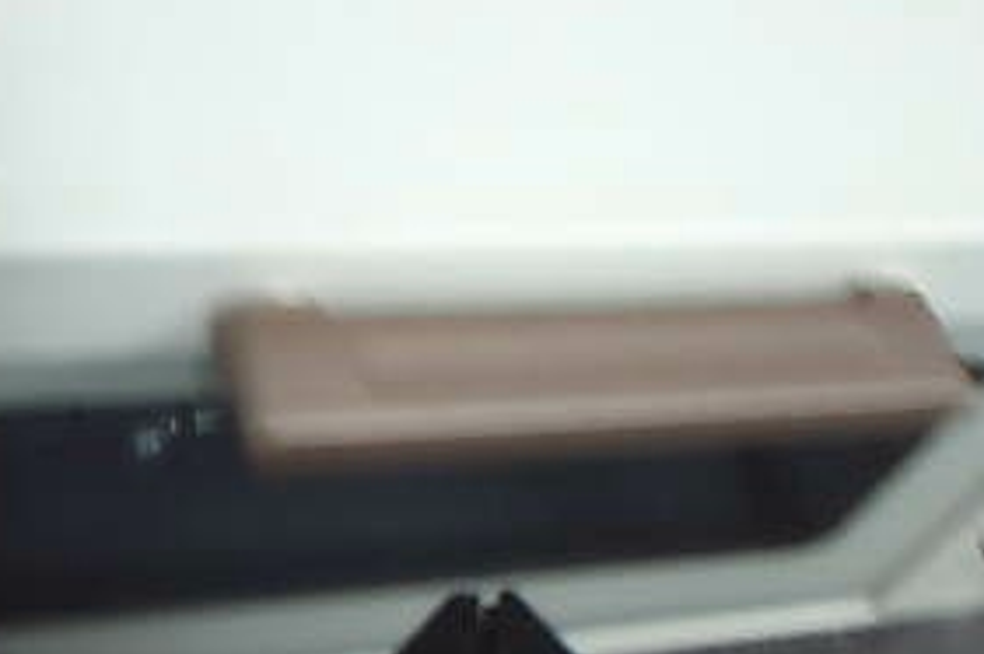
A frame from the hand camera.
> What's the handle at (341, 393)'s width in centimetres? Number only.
2.3
